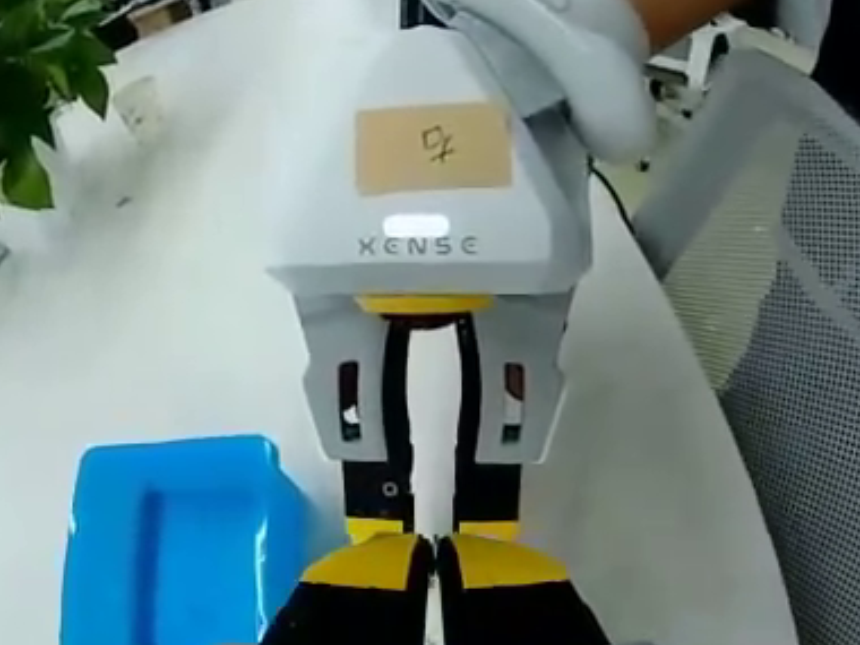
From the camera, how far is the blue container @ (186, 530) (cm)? 22.2 cm from the camera.
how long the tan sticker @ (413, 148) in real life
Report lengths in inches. I'd guess 1.0 in.
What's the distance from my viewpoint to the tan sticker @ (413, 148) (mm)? It's roughly 74 mm from the lens.
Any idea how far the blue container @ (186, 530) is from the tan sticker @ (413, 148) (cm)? 24.6 cm or so.
